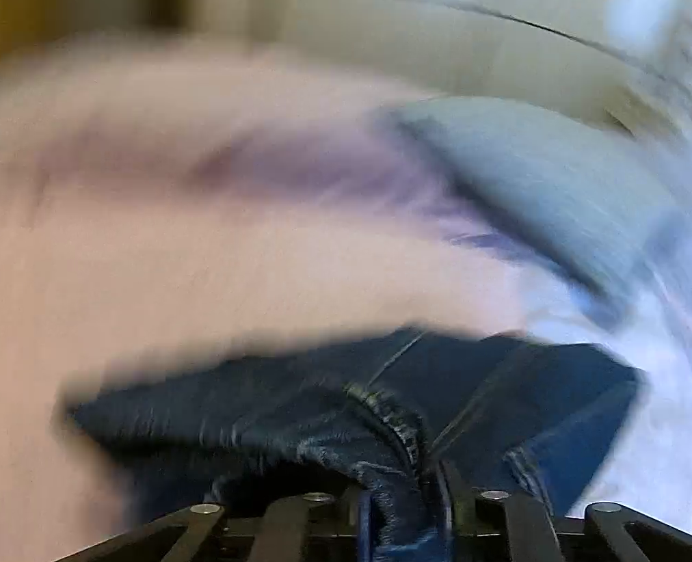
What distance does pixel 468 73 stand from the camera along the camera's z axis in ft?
6.182

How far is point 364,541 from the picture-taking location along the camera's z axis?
8.5 centimetres

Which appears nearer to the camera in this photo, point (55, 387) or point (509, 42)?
point (55, 387)

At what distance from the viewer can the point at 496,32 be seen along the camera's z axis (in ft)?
5.828

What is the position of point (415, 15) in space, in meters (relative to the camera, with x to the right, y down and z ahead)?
(0.234, -1.042, 1.766)

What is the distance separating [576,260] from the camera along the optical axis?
0.518 meters

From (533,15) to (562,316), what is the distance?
174.3 centimetres

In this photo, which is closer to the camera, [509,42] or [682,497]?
[682,497]

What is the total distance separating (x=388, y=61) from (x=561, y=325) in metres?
1.696

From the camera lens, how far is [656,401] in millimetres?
380

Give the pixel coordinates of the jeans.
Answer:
(339, 417)

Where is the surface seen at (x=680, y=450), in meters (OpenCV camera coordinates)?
(0.277, 0.135, 0.337)

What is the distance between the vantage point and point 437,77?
1.903 meters

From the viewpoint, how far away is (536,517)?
7.7 centimetres

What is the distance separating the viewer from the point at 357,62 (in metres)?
1.882

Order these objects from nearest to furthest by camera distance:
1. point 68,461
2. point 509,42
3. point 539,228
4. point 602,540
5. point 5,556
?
point 602,540 < point 5,556 < point 68,461 < point 539,228 < point 509,42

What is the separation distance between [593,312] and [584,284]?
1.74 inches

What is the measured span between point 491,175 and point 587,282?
0.172m
